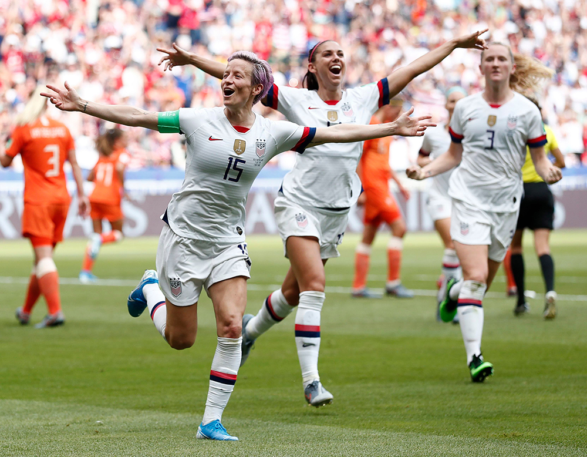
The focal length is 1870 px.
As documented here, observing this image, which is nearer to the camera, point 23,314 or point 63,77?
point 23,314

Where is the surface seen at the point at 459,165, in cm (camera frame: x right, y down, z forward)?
(134, -51, 1508)

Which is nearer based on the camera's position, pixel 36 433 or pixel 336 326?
pixel 36 433

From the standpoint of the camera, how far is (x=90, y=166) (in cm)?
4925

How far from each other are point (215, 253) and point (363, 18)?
5618 centimetres

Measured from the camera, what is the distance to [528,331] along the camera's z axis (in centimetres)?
1819

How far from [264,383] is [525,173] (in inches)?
321

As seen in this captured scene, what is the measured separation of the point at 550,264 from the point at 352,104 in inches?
301

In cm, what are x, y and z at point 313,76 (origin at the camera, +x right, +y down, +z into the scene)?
(14, -110, 1343)

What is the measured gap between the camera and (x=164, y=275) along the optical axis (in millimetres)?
10586

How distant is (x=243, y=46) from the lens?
61875 millimetres

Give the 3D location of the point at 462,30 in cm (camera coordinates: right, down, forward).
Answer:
(598, -702, 6606)

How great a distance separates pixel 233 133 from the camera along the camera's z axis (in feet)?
33.5

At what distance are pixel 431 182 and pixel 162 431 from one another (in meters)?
12.2

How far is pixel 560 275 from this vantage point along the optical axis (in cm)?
2991

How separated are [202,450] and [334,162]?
4.24 meters

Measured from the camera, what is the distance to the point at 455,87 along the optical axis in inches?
808

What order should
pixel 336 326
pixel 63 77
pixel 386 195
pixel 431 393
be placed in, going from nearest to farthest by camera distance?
pixel 431 393 < pixel 336 326 < pixel 386 195 < pixel 63 77

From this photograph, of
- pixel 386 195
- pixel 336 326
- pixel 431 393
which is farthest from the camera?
pixel 386 195

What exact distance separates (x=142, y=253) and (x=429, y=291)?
16081mm

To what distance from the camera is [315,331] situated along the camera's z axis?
12.2 metres

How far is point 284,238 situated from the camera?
1279 centimetres

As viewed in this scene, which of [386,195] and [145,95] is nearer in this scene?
[386,195]
